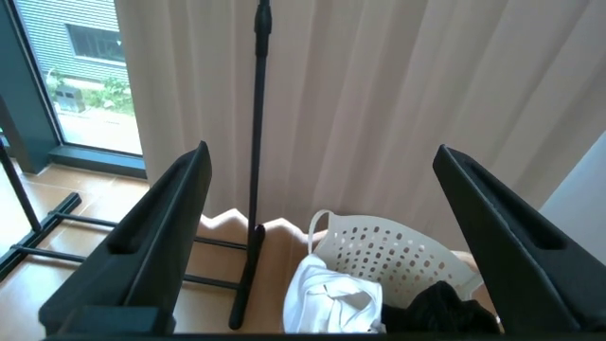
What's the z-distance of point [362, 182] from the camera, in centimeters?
Approximately 109.6 cm.
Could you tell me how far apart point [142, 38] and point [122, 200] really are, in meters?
They're about 0.717 m apart.
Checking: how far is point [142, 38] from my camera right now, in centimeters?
Depth: 89.3 cm.
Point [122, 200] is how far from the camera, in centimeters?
129.9 cm.
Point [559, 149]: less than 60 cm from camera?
No
